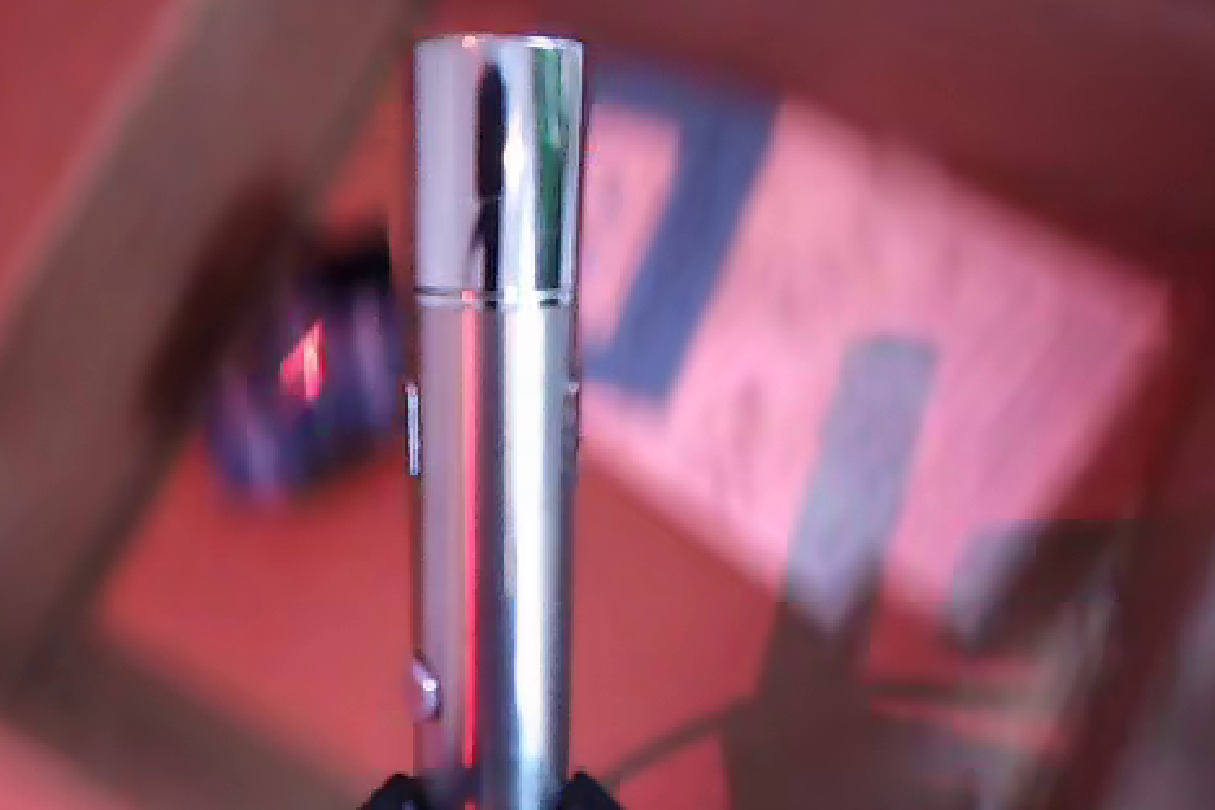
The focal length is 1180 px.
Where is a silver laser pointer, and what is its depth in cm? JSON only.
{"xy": [497, 99], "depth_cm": 10.0}
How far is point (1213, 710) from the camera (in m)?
0.23
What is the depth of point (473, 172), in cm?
10.2
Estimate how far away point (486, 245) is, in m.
0.10
